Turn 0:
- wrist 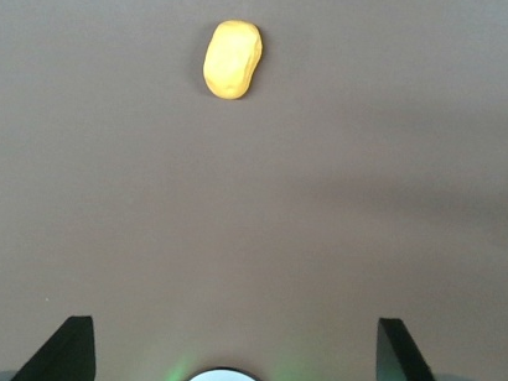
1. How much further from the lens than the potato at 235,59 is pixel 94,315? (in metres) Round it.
That's about 0.19 meters.
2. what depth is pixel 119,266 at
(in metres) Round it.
Roughly 0.71 meters from the viewpoint.
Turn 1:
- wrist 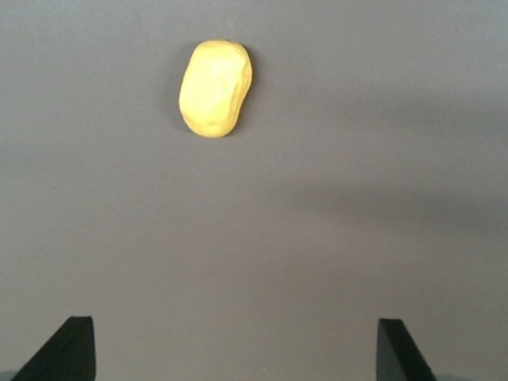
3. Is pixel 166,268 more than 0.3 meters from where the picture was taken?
yes
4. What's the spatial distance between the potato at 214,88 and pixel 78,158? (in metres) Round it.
roughly 0.18 meters
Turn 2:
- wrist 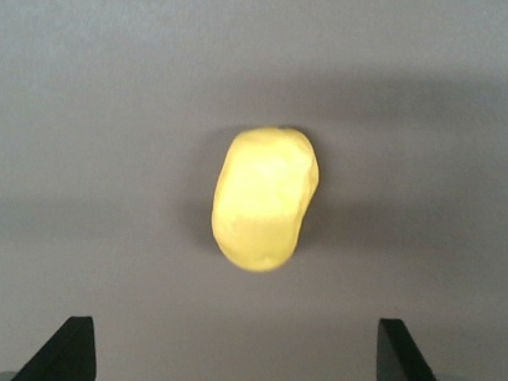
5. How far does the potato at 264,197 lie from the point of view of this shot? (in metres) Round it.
It's about 0.28 meters away.
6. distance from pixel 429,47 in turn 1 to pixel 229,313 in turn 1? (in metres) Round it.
Around 0.36 meters.
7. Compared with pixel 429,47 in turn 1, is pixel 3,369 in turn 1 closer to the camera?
no
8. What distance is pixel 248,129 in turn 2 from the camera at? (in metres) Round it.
Maybe 0.31 meters.
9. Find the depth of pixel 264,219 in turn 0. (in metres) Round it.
Estimated at 0.66 meters.
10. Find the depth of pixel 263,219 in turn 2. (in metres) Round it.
It's roughly 0.28 meters from the lens.
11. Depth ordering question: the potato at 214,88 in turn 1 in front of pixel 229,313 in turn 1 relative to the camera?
yes
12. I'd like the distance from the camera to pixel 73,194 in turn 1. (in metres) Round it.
Close to 0.53 meters.
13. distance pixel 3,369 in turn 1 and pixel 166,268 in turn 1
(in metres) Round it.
Around 0.26 meters.
